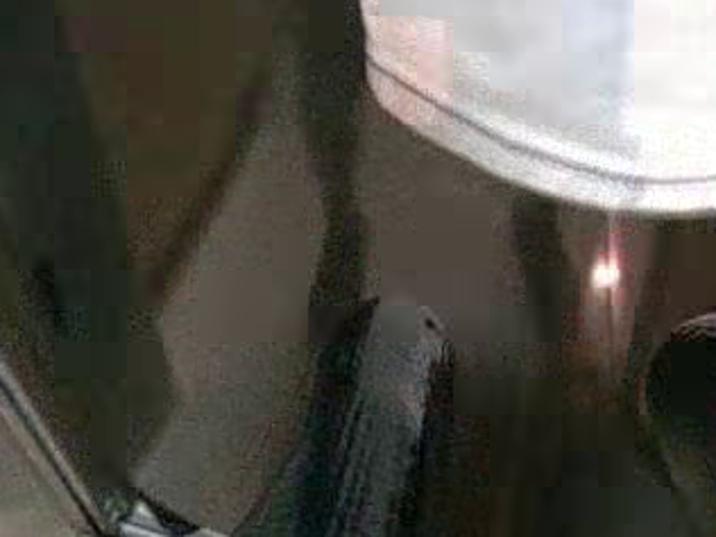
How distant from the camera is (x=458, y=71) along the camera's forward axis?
26.2cm

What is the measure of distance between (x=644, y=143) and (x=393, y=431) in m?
0.20

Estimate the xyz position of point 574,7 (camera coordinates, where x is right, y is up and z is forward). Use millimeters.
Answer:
(56, 67, 232)

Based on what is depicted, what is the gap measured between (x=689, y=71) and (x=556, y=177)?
4.8 centimetres

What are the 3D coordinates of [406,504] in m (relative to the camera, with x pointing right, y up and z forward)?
(0.004, -0.017, 0.066)

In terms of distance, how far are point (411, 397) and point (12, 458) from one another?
765 millimetres

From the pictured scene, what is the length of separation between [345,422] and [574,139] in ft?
0.64

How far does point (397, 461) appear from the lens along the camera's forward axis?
0.226 ft

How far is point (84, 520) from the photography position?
2.750 ft

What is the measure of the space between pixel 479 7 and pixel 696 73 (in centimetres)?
6.1

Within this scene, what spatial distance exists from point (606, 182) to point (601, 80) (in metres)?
0.03

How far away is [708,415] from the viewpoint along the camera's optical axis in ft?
0.28

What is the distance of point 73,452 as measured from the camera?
803 millimetres

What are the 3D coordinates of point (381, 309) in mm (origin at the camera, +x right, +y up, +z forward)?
(3, -4, 93)

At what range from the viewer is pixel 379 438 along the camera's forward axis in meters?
0.07

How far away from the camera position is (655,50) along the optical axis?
232 millimetres

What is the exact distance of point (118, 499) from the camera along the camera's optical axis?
0.84m

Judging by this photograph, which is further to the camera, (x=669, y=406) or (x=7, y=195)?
(x=7, y=195)

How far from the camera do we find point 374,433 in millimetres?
71
